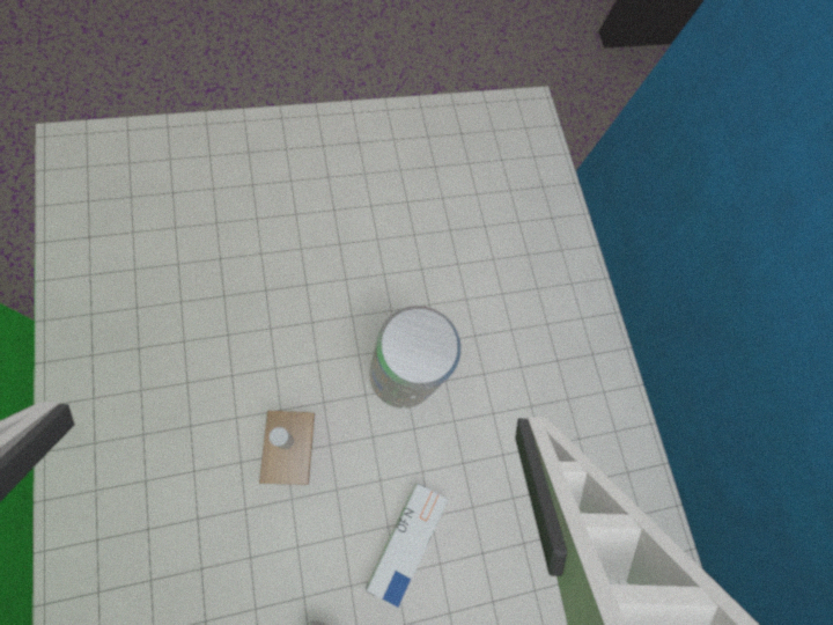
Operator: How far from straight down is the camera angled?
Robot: 19°
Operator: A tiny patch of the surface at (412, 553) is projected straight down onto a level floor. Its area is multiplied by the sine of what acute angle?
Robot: 90°
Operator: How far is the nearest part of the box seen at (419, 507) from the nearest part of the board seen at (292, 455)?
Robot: 85mm
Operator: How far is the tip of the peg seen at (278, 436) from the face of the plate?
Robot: 56mm
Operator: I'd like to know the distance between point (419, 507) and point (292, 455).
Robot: 121mm
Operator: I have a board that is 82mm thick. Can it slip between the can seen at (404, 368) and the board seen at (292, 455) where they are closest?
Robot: No
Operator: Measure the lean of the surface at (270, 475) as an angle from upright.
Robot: 90°
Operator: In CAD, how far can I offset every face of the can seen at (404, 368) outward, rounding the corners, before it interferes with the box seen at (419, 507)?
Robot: 68mm
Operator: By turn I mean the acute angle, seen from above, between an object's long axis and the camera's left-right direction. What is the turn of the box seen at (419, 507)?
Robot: 63°
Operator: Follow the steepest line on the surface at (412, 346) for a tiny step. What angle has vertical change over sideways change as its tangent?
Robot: 0°
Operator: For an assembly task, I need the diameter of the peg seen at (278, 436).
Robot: 14mm
